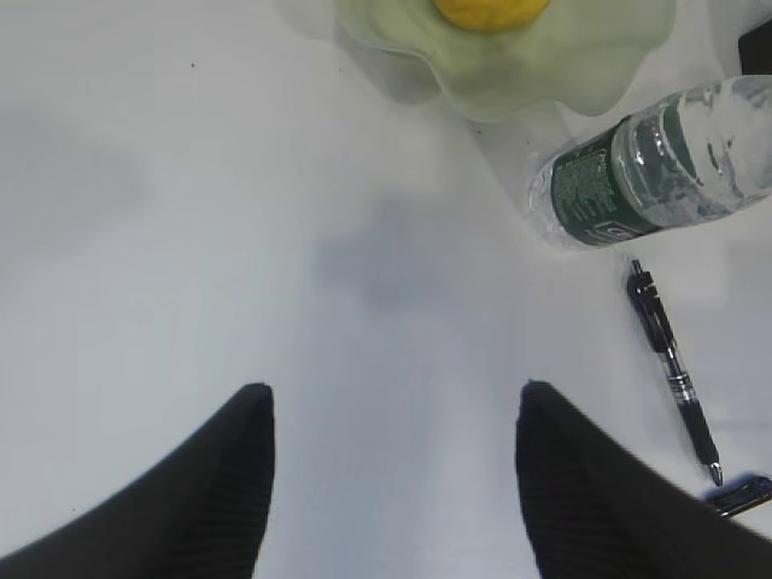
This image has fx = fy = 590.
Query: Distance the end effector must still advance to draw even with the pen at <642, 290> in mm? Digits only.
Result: 236
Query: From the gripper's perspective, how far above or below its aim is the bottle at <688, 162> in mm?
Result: up: 25
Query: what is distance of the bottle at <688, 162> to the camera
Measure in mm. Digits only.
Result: 252
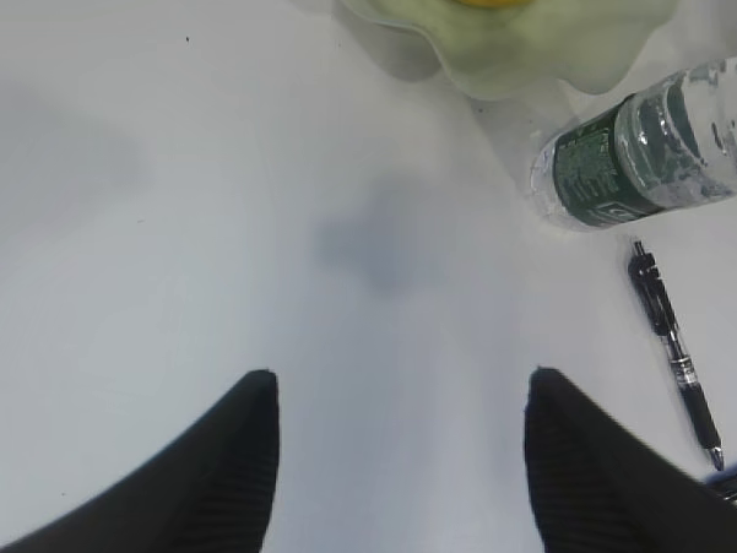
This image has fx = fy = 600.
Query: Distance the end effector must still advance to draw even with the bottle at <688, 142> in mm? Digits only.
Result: 153
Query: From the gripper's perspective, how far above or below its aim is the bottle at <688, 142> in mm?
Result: up: 26
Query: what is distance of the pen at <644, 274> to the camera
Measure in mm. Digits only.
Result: 366
